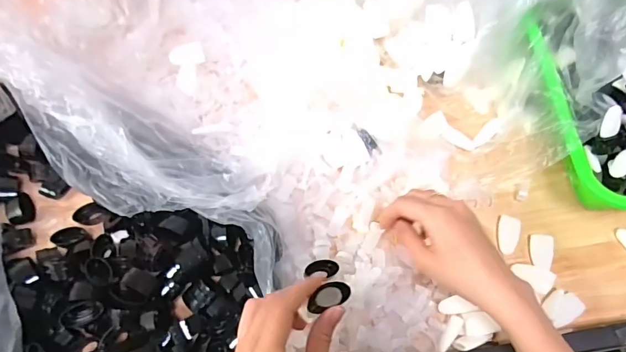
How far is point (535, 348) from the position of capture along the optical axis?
1.008ft

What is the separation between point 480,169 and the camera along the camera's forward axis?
480mm

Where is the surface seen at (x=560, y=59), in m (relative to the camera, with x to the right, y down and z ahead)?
(0.290, -0.137, 0.462)

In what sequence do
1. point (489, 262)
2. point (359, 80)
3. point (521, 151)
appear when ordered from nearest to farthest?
1. point (489, 262)
2. point (521, 151)
3. point (359, 80)

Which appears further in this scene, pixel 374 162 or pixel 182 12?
pixel 182 12

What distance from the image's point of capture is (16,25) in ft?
1.460

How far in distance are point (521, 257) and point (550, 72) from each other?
0.220 meters

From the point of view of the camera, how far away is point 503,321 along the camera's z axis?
12.53 inches

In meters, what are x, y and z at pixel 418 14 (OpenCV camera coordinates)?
(0.135, -0.204, 0.527)

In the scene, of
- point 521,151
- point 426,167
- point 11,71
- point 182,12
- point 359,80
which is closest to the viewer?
point 11,71

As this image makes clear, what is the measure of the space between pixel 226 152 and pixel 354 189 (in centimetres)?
15.2

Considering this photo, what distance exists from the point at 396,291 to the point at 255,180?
187mm

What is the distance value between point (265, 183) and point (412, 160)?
179mm

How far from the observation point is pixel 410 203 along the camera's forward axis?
372 millimetres

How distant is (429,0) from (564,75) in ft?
0.623

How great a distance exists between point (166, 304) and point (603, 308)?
0.448 meters

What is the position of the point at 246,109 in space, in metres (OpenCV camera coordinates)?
(-0.079, -0.082, 0.539)

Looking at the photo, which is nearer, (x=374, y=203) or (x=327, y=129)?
(x=374, y=203)

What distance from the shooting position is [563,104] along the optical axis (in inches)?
17.06

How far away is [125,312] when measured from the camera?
417 millimetres

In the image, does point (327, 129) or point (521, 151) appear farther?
point (327, 129)

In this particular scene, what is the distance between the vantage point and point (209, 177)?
17.47 inches

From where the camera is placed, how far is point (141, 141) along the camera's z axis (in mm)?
452
